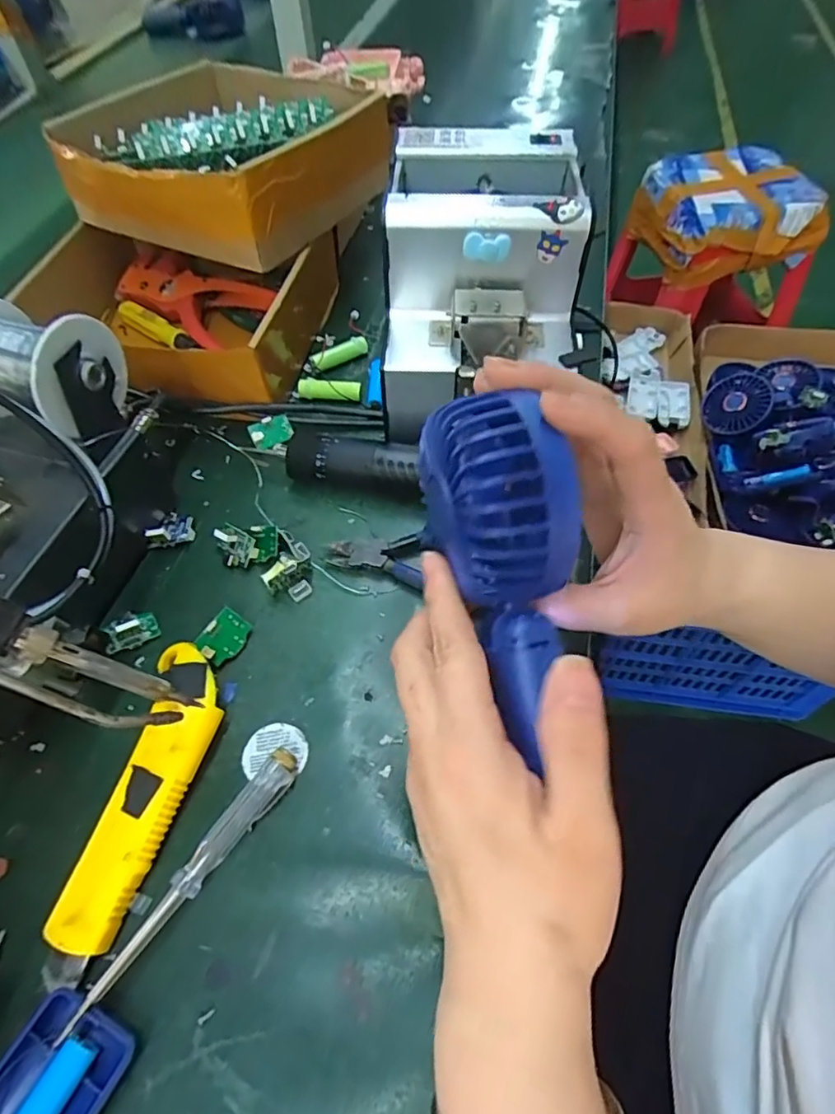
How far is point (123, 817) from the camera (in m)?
0.277
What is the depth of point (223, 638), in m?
0.336
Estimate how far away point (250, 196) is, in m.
0.448
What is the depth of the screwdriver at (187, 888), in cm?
27.1
